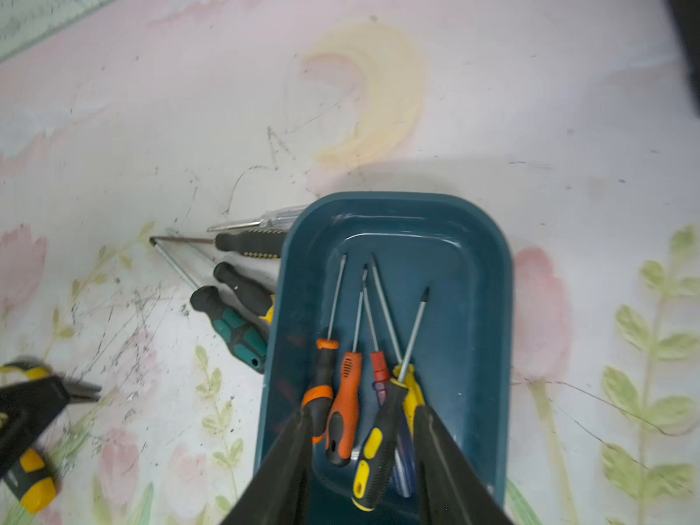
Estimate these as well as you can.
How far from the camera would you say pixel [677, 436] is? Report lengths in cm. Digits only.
19.8

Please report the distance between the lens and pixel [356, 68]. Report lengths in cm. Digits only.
31.0

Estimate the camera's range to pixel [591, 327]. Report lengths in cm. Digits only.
22.1

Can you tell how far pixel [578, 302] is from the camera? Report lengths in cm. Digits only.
22.5

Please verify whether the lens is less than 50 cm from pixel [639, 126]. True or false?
true

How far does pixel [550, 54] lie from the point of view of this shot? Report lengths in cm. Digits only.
25.3

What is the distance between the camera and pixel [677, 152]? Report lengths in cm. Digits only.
21.7

